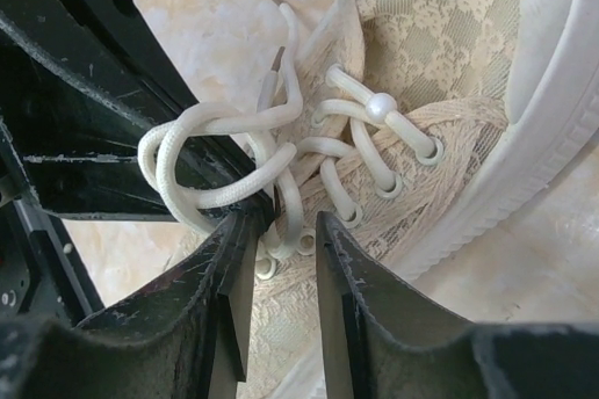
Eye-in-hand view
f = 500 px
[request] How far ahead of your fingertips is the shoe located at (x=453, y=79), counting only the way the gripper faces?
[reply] ~0.042m
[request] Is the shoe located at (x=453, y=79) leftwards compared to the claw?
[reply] no
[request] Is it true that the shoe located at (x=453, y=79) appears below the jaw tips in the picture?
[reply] no
